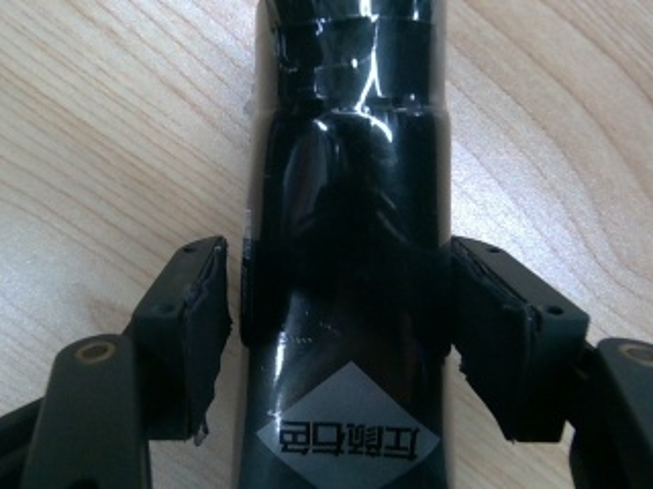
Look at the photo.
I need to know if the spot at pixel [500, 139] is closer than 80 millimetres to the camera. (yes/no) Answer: no
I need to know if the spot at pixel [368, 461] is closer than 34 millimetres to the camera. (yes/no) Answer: no
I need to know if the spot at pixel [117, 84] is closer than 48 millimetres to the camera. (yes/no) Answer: no
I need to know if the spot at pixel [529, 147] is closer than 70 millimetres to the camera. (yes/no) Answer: no
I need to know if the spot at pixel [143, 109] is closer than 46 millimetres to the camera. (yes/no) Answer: no
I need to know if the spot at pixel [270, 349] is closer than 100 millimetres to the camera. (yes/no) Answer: yes
